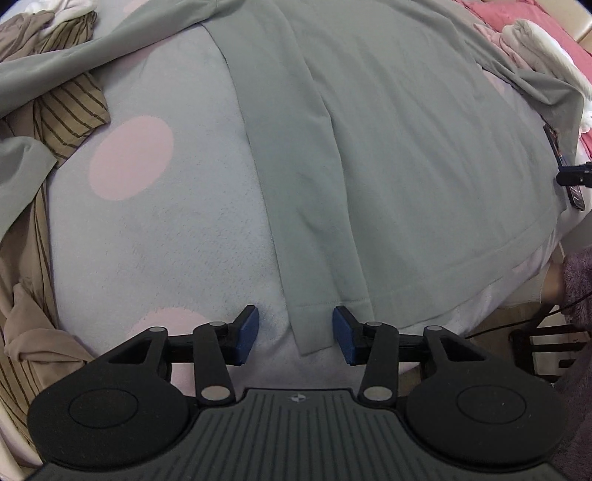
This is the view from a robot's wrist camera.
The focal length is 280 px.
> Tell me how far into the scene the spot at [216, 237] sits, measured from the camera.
171mm
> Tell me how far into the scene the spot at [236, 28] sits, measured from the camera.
225mm
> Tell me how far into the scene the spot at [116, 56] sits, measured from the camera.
182mm
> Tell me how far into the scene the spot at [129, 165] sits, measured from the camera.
172mm
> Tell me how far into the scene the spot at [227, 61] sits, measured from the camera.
207mm
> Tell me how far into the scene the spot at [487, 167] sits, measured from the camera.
236mm
